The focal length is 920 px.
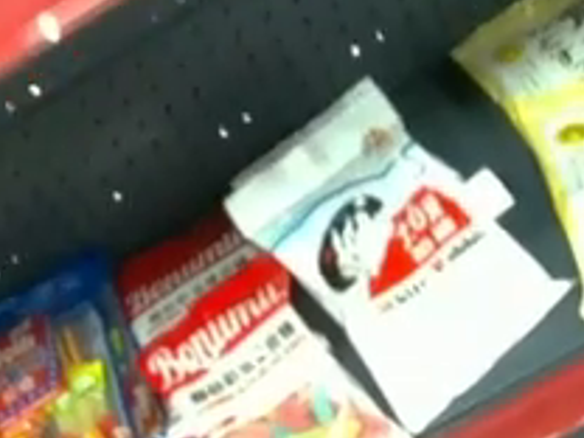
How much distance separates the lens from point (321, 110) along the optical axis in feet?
2.444

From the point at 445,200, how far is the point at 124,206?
25.7cm

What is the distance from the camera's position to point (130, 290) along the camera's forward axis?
0.720 metres

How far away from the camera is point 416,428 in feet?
1.866

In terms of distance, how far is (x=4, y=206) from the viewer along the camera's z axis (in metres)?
0.684

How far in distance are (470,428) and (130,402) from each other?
0.761 ft

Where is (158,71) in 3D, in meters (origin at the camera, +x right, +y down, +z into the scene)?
(-0.098, -0.104, 0.669)

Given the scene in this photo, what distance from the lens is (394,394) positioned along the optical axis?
0.577 metres

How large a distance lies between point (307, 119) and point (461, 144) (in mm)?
124

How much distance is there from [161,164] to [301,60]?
0.132 meters

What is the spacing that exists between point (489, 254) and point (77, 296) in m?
0.312

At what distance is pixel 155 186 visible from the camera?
0.728 metres

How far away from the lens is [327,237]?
628 mm

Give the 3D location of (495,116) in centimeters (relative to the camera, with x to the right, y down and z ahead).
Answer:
(14.7, -7.3, 70.5)

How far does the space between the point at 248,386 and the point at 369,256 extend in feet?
0.381

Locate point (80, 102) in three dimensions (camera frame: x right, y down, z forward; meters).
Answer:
(-0.153, -0.082, 0.657)

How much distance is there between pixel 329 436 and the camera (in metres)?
0.571

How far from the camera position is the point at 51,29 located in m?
0.285
